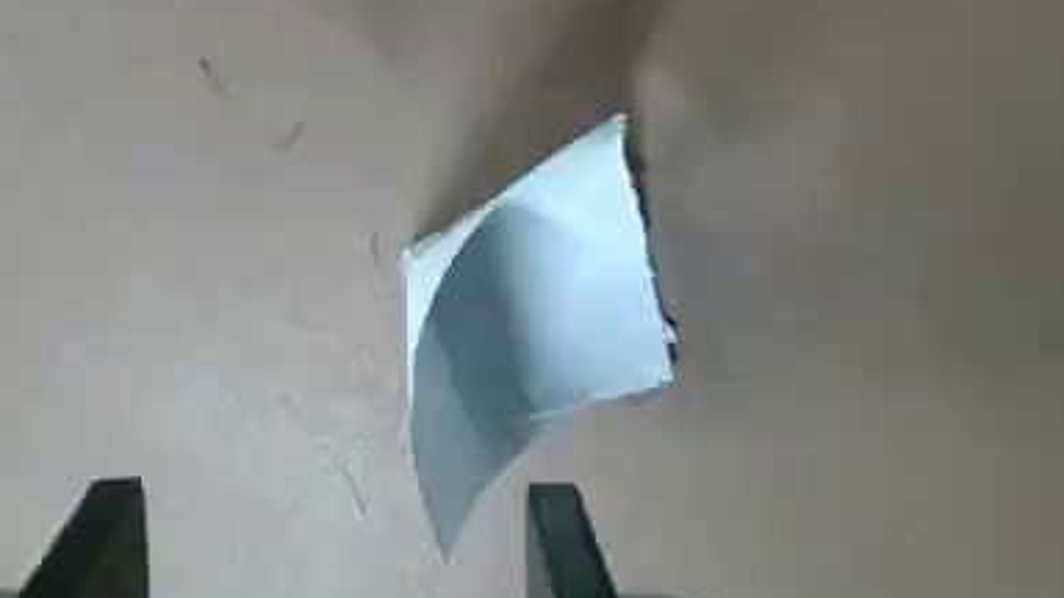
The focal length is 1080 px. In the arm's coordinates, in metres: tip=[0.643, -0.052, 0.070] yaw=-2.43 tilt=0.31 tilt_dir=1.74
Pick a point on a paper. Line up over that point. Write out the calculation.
Paper: at (541, 303)
Going straight down, the gripper lands at: (403, 328)
Error right in the image ~ 0.026 m
Error up in the image ~ 0.003 m
Image right, in the arm's axes = (cos(yaw), sin(yaw)) = (cos(-2.43), sin(-2.43)) = (-0.757, -0.653)
Image up, in the arm's axes = (-sin(yaw), cos(yaw)) = (0.653, -0.757)
Move = error right * image right + error up * image up = 0.026 * (-0.757, -0.653) + 0.003 * (0.653, -0.757) = (-0.018, -0.019) m
New position = tip + move = (0.643, -0.052) + (-0.018, -0.019) = (0.625, -0.071) m
Length of the move = sqrt((-0.018)**2 + (-0.019)**2) = 0.026 m
Lined up to begin with (within 0.02 m)? 0.026 >= 0.02, so no
